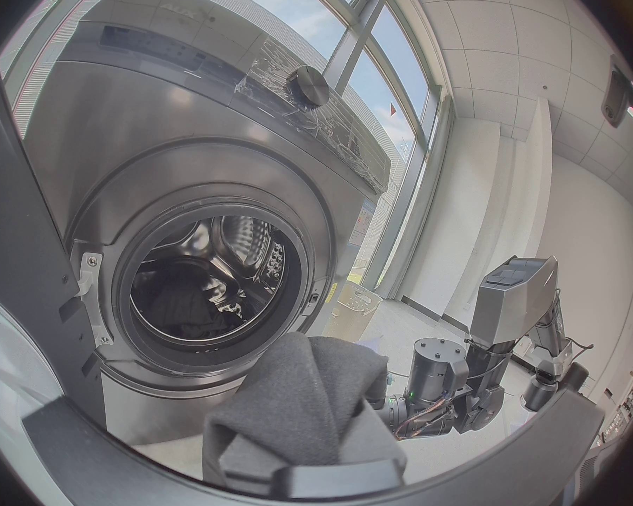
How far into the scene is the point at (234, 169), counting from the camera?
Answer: 19.0 centimeters
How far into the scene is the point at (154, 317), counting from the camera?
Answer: 30.2 centimeters
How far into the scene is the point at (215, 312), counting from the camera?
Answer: 41.8 centimeters
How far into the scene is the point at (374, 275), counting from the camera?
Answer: 209.4 centimeters
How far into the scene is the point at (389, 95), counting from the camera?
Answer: 121.2 centimeters
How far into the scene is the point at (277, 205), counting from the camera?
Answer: 25.4 centimeters
